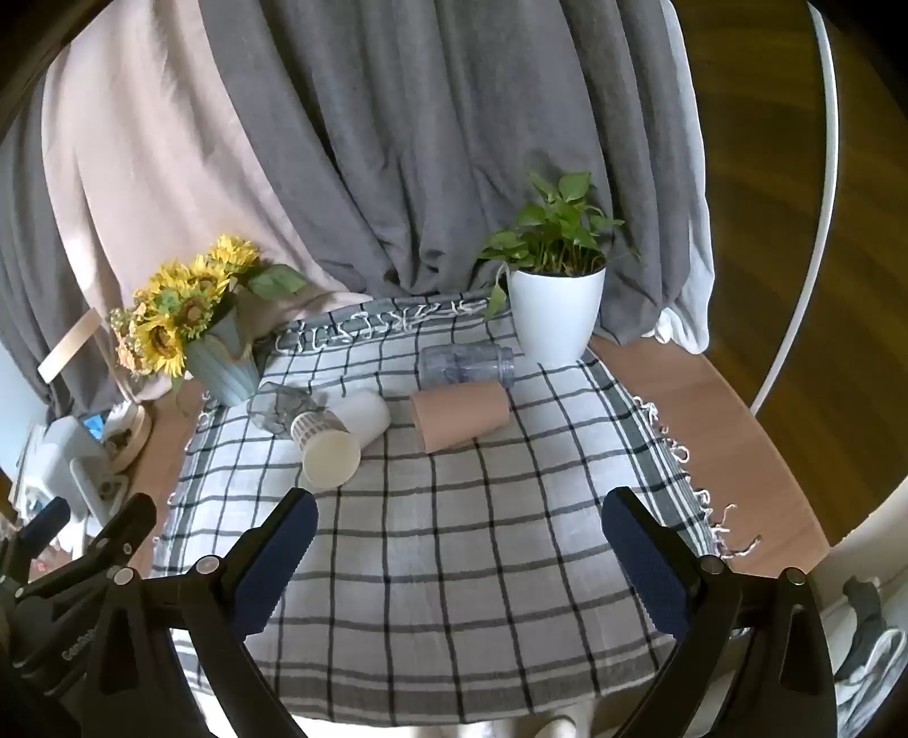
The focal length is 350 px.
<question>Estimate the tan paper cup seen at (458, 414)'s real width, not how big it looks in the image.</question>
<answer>I'd put it at 6.7 cm.</answer>
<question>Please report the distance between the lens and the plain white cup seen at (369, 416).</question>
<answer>The plain white cup seen at (369, 416) sits about 40.8 cm away.</answer>
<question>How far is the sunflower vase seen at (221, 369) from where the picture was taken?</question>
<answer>Approximately 47.3 cm.</answer>
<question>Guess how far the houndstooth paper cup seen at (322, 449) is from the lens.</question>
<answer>36.4 cm or so.</answer>
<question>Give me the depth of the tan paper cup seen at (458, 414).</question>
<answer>It's 38.7 cm away.</answer>
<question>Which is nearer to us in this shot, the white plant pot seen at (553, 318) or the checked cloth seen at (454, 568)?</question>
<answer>The checked cloth, I think.</answer>
